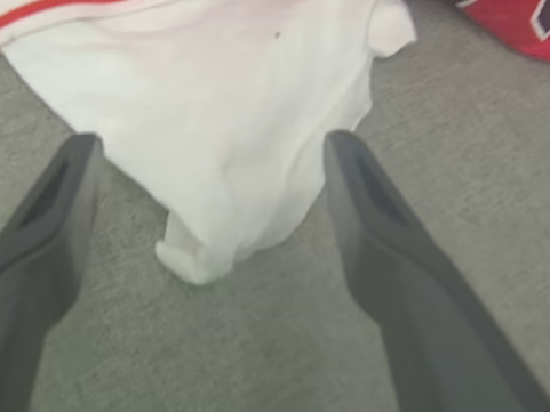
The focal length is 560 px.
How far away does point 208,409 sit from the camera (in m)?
0.150

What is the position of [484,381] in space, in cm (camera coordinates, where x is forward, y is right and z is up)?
(6.7, 2.3, -1.9)

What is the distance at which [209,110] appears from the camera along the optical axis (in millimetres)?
160

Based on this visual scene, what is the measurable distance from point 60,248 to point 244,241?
7.7cm

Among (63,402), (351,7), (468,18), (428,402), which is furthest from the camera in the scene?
(468,18)

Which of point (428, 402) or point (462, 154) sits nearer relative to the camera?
point (428, 402)

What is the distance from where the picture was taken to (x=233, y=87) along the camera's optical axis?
164 mm

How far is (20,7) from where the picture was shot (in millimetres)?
161

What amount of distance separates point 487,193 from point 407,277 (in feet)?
0.397

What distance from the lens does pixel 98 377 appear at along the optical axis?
0.478ft

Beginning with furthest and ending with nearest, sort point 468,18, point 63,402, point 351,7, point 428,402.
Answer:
point 468,18 → point 351,7 → point 63,402 → point 428,402

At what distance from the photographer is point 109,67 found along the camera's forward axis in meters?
0.164

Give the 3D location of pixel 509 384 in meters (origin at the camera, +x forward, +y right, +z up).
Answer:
(0.066, 0.025, -0.019)

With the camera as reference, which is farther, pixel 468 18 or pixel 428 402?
pixel 468 18

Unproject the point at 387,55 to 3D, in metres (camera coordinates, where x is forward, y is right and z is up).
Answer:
(0.191, 0.039, 0.052)

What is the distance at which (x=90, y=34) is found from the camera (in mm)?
167

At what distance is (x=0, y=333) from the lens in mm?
67

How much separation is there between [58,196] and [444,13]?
0.175 m

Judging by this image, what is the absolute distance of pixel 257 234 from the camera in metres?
0.156

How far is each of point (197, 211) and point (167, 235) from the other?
16mm

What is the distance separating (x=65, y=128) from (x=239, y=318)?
7.6cm

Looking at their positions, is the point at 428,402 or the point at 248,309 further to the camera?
the point at 248,309

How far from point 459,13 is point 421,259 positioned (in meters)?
0.164
